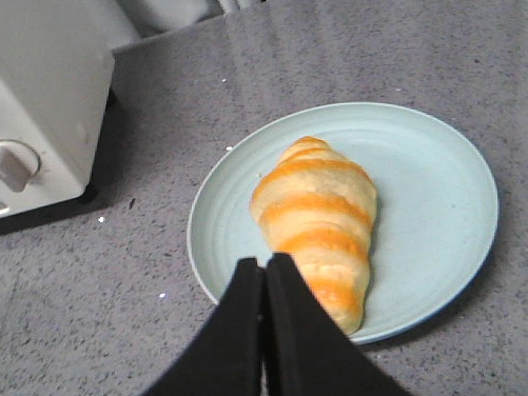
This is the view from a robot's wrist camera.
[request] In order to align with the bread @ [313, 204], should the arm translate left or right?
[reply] Right.
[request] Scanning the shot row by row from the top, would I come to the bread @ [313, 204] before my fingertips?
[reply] Yes.
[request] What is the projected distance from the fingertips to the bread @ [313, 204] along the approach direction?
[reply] Around 182 mm.
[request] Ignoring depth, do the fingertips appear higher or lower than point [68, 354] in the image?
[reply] Higher.
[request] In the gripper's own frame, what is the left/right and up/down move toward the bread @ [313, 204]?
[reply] 30 mm right, then 67 mm down.
